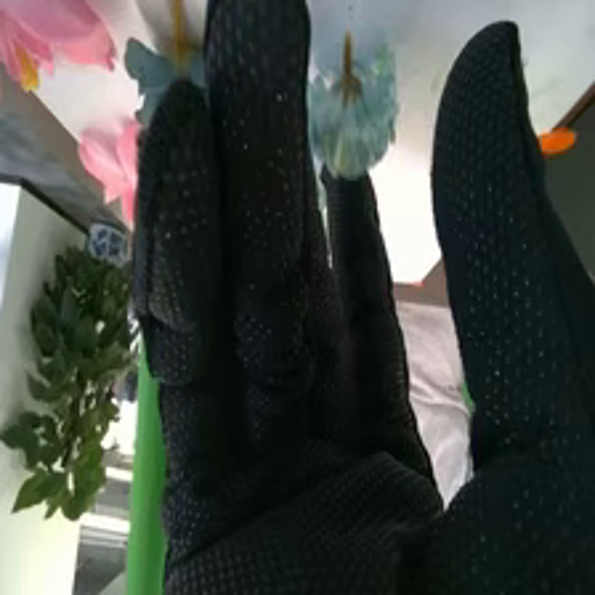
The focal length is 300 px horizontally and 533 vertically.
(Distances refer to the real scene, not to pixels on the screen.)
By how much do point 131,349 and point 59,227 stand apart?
814 millimetres

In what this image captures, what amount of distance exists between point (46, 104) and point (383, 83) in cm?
18.8

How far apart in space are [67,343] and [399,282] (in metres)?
3.003

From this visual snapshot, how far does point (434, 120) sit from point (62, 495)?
3197 mm

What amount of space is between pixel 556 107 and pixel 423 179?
6.5 centimetres

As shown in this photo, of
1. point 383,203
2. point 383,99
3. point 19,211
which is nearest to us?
point 383,99

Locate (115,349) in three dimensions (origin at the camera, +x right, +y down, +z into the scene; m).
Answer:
(-1.652, 0.267, 2.661)

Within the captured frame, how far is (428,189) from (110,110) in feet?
0.633

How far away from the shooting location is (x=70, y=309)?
2480mm

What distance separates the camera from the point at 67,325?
247.8 centimetres

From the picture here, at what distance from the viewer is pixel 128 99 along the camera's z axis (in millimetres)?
161

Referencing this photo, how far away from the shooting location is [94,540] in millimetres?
3334

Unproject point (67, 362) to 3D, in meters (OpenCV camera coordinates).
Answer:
(-1.933, 0.310, 2.467)

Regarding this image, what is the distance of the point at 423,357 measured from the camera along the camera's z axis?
0.696 metres

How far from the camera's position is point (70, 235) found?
2.634 meters

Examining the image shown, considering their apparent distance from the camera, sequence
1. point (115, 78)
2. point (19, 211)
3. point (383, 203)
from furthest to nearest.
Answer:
point (19, 211), point (383, 203), point (115, 78)

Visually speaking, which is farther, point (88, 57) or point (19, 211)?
point (19, 211)

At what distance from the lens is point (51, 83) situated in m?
0.158

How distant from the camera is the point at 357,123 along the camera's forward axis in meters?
0.116

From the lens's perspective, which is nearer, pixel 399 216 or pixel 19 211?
pixel 399 216

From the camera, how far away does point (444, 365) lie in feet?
2.276

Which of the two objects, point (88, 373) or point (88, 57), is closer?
point (88, 57)

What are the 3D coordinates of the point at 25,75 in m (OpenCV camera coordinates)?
(-0.117, -0.053, 0.126)
